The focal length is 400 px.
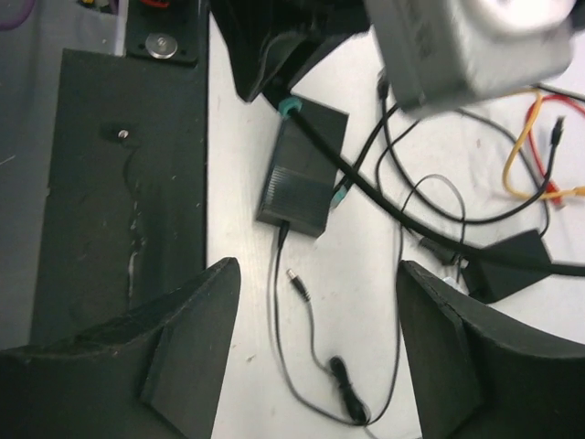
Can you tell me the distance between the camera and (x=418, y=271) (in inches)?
4.89

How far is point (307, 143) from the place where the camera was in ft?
1.347

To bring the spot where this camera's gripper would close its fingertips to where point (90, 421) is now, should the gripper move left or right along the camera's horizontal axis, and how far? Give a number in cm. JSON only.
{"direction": "left", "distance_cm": 3.9}

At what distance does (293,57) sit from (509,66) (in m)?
0.130

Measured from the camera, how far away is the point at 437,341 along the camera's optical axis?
0.094 meters

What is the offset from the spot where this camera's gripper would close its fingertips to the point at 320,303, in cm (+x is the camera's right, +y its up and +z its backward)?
(1.9, -6.5, -24.6)

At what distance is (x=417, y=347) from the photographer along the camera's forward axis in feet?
0.370

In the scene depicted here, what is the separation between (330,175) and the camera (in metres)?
0.407

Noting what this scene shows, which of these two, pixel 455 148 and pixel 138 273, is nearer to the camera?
pixel 138 273

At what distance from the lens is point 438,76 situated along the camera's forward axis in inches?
3.22

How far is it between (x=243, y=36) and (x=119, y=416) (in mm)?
168

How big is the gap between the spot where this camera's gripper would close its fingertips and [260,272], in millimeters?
245

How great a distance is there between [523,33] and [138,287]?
0.347 m

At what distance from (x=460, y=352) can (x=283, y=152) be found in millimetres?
340

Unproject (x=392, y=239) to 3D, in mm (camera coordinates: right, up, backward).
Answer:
(112, -22, -435)

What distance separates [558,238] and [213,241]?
445mm

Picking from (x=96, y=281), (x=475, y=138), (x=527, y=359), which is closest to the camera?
(x=527, y=359)

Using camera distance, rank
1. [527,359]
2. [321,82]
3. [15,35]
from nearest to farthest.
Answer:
[527,359]
[15,35]
[321,82]

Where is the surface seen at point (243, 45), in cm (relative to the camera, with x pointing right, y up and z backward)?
(-2.3, 8.3, -19.0)

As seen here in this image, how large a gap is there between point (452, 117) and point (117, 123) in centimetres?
39.8

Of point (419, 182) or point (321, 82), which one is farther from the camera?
point (321, 82)

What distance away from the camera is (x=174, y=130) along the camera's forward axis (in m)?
0.403

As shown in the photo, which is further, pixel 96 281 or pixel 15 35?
pixel 15 35

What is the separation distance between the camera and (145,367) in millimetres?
71

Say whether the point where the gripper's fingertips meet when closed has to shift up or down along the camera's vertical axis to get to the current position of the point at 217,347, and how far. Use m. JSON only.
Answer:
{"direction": "down", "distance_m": 0.020}

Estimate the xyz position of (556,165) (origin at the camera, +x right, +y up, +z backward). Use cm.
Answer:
(37.8, 7.8, -53.5)

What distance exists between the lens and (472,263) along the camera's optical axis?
421mm
